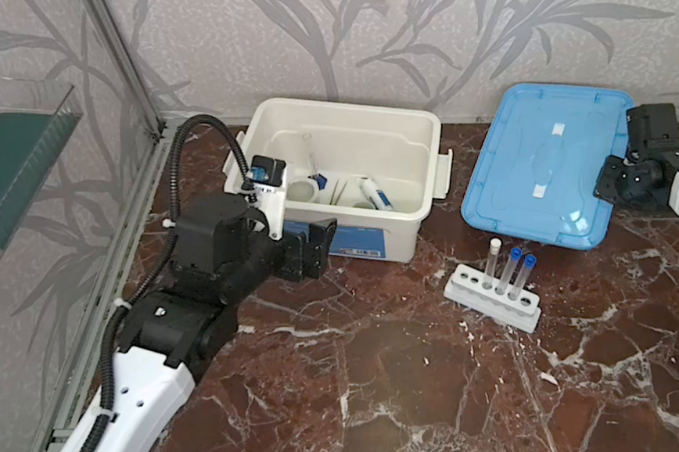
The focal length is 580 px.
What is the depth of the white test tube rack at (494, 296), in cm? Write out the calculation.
Actual size ~ 16.5 cm
Endpoints: (445, 276), (542, 316)
Apparent size = sqrt((542 - 445)**2 + (316 - 276)**2) = 105 px
Depth = focal length * actual size / apparent size = 580 * 16.5 / 105 = 91.1 cm
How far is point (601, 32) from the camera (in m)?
1.126
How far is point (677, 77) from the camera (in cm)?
122.1
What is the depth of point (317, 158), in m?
1.095
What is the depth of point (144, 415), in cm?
47.0
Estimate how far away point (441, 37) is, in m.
1.142
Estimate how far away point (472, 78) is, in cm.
121.5
